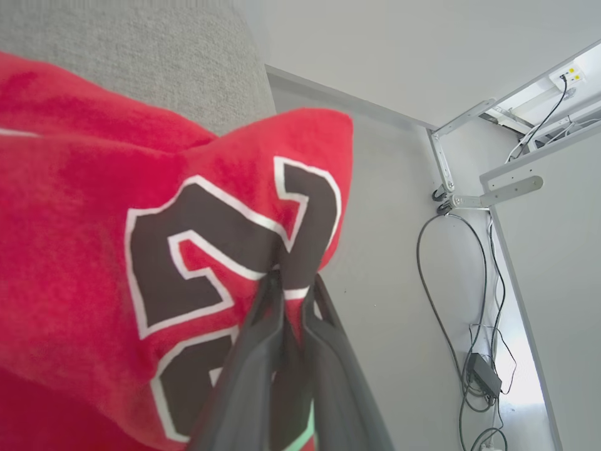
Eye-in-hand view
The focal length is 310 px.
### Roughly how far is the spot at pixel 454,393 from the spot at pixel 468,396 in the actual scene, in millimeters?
Around 52 mm.

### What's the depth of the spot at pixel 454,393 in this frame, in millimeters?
Around 629 mm.

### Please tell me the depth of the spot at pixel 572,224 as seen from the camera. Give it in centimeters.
Around 69.7 cm.

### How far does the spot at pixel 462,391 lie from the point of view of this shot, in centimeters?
Around 64.0 cm.

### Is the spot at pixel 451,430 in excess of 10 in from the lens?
Yep.

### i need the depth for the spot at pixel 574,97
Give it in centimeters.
Around 96.4 cm.

